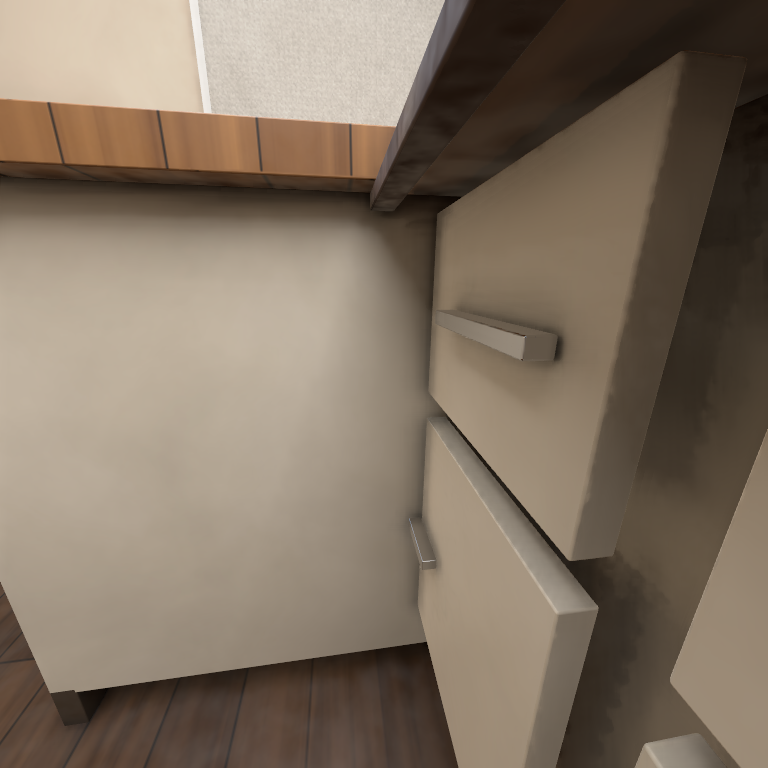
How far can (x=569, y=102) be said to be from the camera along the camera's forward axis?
0.642 feet

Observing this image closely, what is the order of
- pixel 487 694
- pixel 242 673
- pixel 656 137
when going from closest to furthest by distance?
pixel 656 137
pixel 487 694
pixel 242 673

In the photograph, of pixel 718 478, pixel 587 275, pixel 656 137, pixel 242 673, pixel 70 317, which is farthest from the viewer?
pixel 242 673

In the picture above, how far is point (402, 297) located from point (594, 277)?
0.292m

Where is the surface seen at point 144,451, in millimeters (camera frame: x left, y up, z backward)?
(331, -93, -452)

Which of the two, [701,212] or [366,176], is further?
[366,176]

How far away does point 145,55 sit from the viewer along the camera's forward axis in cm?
117.2

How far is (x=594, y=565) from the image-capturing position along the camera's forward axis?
0.325 metres

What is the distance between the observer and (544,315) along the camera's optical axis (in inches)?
8.12

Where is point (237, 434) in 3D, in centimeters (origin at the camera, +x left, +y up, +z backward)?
(20.8, -7.2, -46.3)

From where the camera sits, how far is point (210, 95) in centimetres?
116.8

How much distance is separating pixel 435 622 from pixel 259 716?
0.406m

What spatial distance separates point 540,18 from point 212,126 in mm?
327

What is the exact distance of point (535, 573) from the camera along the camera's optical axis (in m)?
0.232

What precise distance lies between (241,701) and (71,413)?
0.608 metres

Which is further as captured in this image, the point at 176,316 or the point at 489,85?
the point at 176,316

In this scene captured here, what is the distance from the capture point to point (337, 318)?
0.435 m

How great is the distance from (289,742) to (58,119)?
0.907m

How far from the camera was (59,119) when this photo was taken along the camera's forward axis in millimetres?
299

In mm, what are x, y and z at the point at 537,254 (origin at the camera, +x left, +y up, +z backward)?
(-99, 84, -211)

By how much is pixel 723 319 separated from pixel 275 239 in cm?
41.8

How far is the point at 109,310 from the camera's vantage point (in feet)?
1.296

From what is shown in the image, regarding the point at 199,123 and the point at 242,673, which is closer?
the point at 199,123
